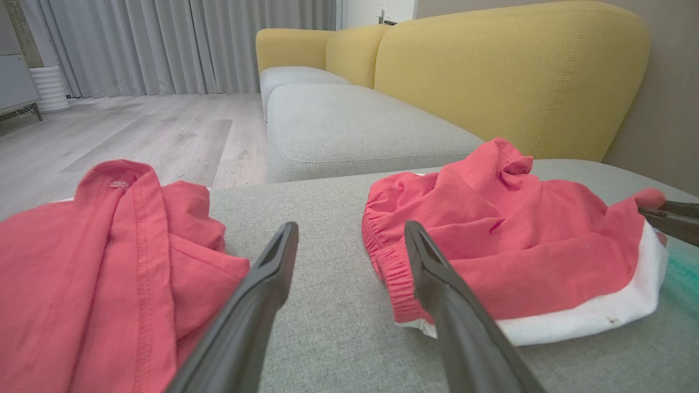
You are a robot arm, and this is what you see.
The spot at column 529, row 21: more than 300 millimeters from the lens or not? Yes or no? yes
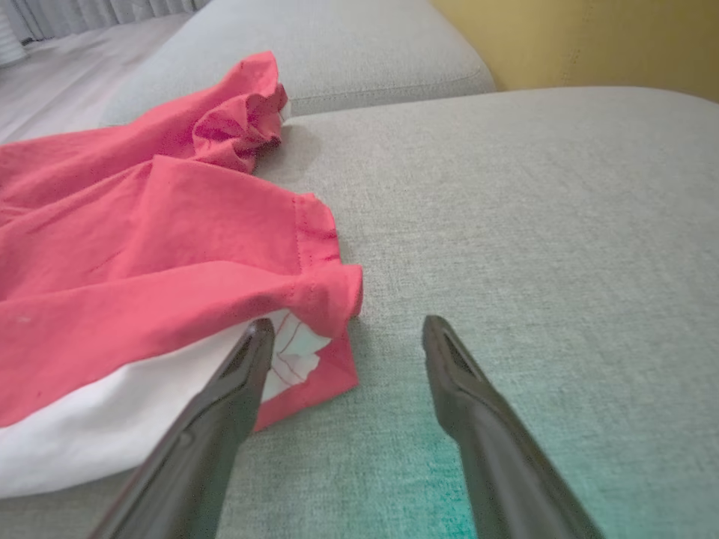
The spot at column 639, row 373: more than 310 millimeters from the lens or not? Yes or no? no
